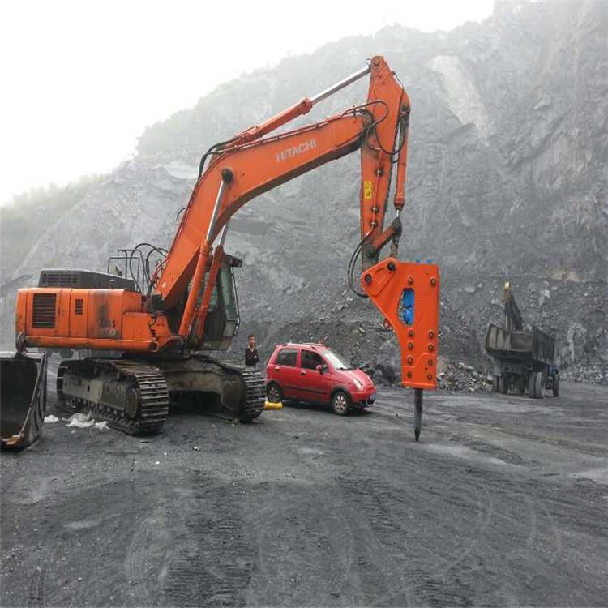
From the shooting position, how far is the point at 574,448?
9812mm

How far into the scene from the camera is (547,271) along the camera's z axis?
31.7 metres

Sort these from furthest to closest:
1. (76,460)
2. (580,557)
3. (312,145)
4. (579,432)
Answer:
(579,432), (312,145), (76,460), (580,557)

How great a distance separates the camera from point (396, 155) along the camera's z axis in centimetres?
923

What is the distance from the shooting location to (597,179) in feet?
108

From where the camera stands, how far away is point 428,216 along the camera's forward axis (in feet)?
123

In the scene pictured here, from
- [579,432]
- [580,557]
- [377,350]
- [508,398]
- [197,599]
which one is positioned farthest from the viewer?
[377,350]

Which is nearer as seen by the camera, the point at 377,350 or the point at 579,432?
the point at 579,432

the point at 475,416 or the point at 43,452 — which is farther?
the point at 475,416

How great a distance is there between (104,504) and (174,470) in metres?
1.44

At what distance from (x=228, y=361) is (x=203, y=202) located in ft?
10.9

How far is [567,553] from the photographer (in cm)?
486

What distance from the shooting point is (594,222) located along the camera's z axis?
31.9 metres

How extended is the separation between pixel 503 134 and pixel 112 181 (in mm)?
28545

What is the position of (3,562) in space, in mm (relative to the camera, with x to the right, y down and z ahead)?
(-2281, 1961, 4227)

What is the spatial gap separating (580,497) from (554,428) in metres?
6.26

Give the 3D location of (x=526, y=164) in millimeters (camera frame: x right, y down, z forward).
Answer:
(14955, -9398, 37406)

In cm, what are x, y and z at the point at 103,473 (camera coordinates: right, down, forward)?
(-247, 208, 685)

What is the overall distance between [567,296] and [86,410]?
25610mm

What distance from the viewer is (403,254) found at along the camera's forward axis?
3734cm

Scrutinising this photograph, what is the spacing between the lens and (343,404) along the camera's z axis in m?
12.7

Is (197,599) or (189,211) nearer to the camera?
(197,599)

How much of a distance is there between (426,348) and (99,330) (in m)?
6.15
